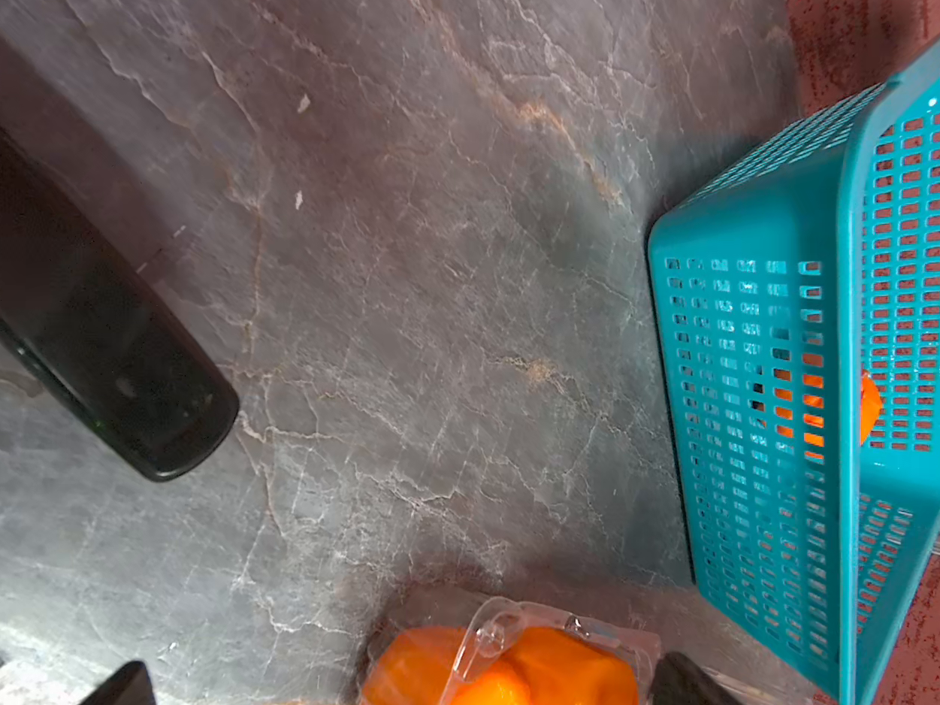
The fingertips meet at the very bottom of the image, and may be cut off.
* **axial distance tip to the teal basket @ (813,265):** 15.6 centimeters
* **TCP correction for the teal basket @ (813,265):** 17.7 centimeters right, 3.6 centimeters up
